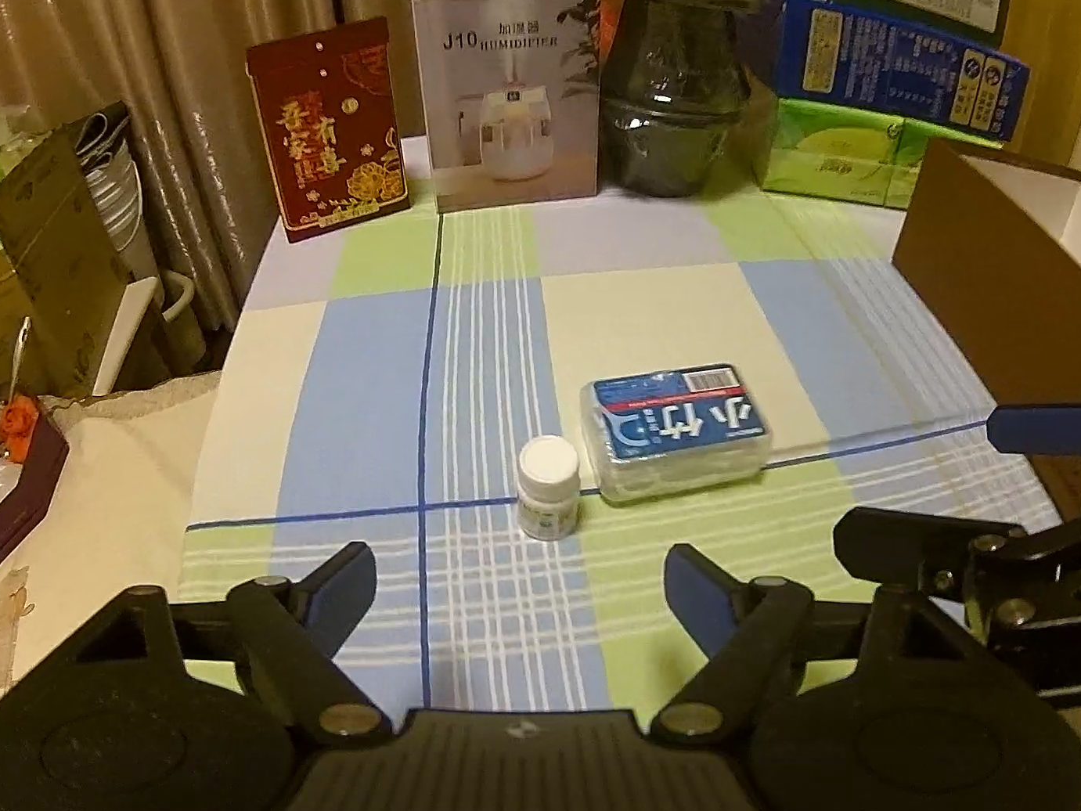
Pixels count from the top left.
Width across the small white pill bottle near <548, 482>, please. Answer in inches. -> 1.0 inches
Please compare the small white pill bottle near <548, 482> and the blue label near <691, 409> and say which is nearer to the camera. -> The small white pill bottle
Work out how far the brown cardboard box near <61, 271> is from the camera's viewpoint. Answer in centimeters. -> 76.1 centimeters
